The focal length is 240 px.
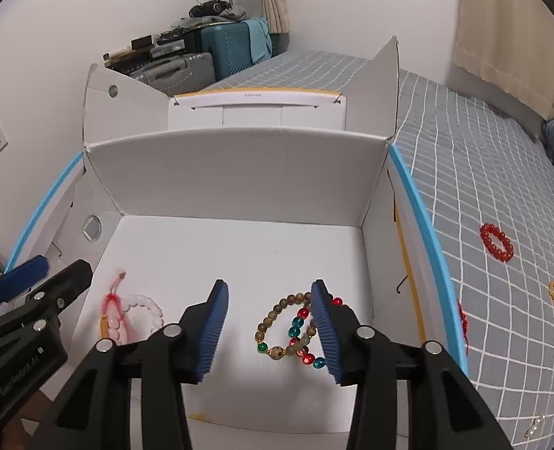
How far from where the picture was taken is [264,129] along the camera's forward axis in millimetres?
190

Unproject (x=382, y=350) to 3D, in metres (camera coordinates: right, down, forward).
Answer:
(0.035, 0.041, 0.064)

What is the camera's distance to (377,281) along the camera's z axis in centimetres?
20.4

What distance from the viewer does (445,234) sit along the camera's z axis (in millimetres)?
265

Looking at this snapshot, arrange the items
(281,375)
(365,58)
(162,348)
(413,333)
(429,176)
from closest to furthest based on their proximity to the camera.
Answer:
(162,348), (413,333), (281,375), (429,176), (365,58)

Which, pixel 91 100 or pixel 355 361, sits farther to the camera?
pixel 91 100

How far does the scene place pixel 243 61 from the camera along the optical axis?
2.861ft

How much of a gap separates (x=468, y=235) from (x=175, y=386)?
380 mm

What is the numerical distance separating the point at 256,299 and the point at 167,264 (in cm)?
10.9

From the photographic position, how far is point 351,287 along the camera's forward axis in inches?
8.79

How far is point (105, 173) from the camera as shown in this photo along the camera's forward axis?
0.231 metres

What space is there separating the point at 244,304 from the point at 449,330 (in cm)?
17.6

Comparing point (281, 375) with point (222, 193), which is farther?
point (222, 193)

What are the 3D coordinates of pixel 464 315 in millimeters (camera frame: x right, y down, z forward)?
(209, 99, 185)

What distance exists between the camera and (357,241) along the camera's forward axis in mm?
258

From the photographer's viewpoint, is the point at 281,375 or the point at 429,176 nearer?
the point at 281,375

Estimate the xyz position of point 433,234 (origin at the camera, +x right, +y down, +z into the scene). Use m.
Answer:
(0.094, 0.006, 0.120)

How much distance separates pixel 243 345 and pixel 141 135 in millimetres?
224

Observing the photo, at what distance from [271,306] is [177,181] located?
0.165m

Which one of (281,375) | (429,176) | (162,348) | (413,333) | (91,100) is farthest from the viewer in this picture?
(429,176)

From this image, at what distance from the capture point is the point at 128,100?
0.271 meters

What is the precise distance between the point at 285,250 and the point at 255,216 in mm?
55

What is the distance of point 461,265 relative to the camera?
0.230 meters
